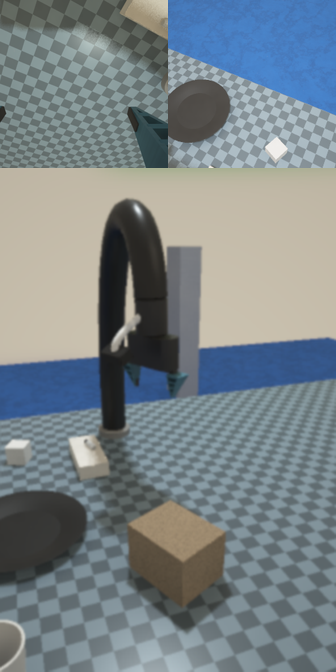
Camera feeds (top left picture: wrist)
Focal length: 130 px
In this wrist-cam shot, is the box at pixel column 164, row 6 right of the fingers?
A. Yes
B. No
A
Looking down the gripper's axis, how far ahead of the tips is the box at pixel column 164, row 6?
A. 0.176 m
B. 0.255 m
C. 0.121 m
A
